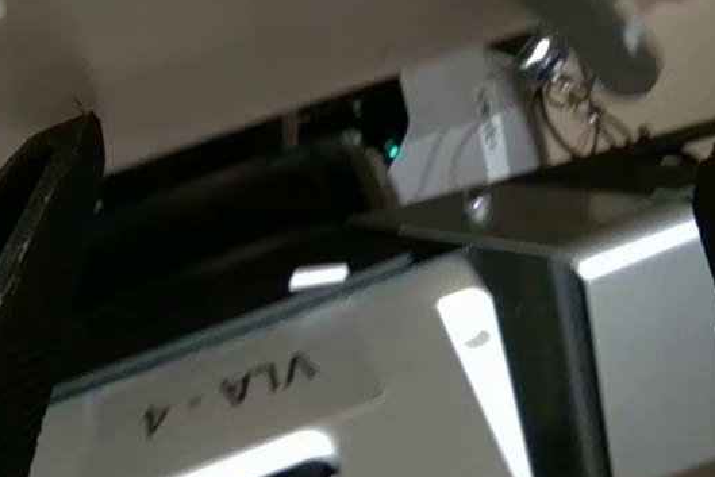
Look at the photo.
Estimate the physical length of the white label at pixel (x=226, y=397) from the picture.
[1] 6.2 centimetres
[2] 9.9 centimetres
[2] 9.9 centimetres
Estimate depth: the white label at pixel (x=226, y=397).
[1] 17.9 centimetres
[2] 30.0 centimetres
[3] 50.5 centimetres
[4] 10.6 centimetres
[2] 30.0 centimetres
